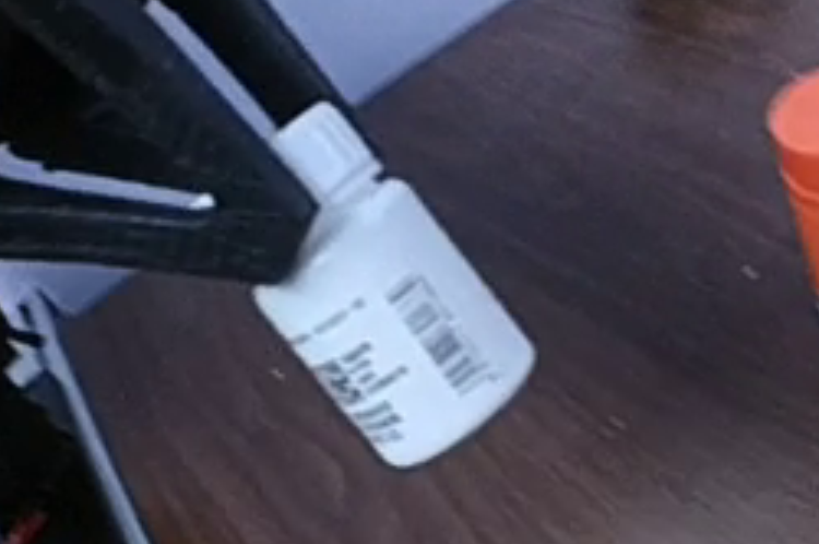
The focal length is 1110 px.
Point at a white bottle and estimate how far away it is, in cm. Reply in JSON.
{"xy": [384, 312], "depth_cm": 17.3}
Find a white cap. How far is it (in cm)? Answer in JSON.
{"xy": [325, 155], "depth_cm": 17.3}
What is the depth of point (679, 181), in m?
0.552
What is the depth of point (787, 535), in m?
0.383
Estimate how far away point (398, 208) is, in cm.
17.7
